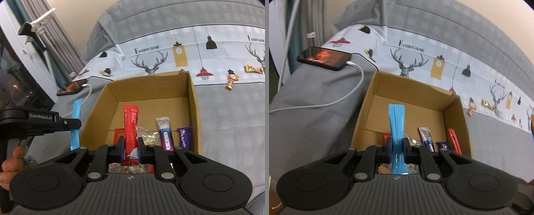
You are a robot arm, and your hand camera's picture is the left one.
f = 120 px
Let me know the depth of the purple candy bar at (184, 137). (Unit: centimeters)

I'd estimate 27.8 centimeters.

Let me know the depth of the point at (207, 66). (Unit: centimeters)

I'd estimate 45.5 centimeters.

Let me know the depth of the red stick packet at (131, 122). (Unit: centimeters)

I'd estimate 13.3 centimeters.

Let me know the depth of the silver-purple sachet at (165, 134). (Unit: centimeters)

I'd estimate 31.5 centimeters.

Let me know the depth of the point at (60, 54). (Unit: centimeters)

I'd estimate 75.9 centimeters.

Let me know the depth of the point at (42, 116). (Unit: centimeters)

I'd estimate 12.9 centimeters.

